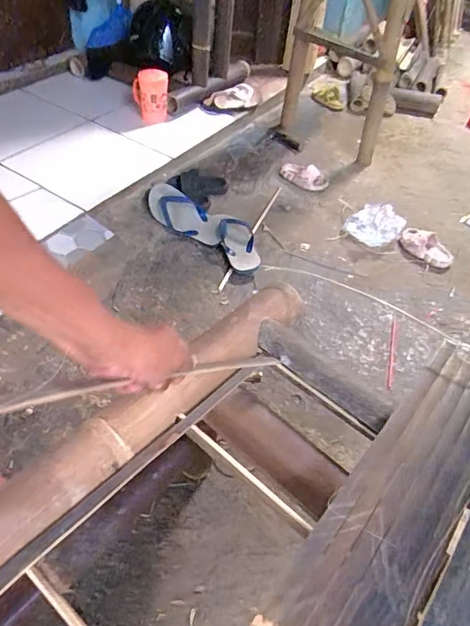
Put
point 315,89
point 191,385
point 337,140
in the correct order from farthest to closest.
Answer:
1. point 315,89
2. point 337,140
3. point 191,385

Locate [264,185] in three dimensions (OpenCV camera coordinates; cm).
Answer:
(10.5, -44.8, 161.6)

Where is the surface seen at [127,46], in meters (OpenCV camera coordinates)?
(-0.453, -1.123, 1.938)

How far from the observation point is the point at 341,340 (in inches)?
45.91

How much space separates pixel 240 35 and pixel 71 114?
1.097m

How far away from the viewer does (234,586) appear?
0.779 meters

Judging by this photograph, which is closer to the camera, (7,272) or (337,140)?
(7,272)

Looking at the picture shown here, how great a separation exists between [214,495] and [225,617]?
0.653 ft

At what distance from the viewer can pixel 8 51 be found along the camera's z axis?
2.066m

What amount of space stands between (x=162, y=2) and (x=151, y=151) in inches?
24.21

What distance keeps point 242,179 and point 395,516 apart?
131.8cm

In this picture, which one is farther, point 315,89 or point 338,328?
point 315,89

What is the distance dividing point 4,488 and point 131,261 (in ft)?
2.700

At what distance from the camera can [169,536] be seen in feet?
2.708

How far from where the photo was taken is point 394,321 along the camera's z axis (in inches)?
48.07

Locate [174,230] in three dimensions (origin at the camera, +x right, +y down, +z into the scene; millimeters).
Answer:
(-183, -251, 1397)

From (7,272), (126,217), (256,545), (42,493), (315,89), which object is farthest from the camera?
(315,89)

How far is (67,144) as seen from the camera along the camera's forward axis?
1.752 m

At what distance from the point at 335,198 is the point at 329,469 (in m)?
1.134

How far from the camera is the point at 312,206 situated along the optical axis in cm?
155.6

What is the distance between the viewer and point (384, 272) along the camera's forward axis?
1361 millimetres

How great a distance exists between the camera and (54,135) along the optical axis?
175.5 cm
